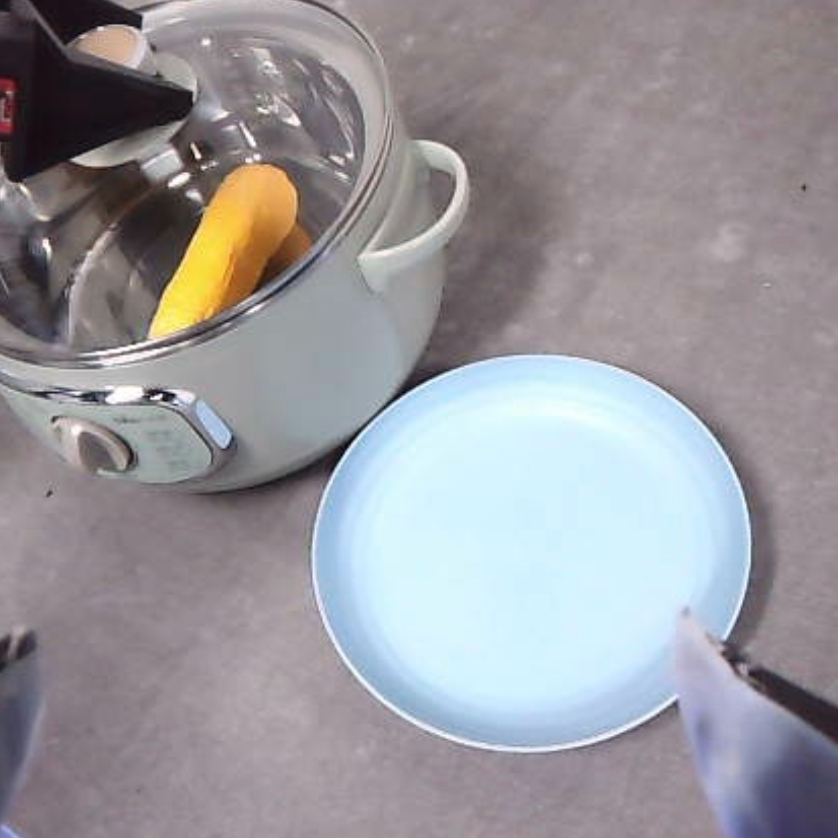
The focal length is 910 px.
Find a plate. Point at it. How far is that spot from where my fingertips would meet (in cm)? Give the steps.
Where the fingertips would meet: pixel (366, 654), depth ≈ 13.4 cm
Plate: pixel (524, 522), depth ≈ 44.3 cm
Forward = object depth - fingertip depth = 44.3 - 13.4 = 30.9 cm
Right of the fingertips ≈ 7.6 cm
Down from the fingertips ≈ -0.4 cm
Total distance = √(forward² + right² + down²) = √(30.9² + 7.6² + (-0.4)²) = 31.8 cm
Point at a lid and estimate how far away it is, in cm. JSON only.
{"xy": [51, 266], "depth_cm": 50.0}
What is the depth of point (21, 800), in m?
0.446
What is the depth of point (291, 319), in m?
0.394
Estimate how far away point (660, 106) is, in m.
0.555
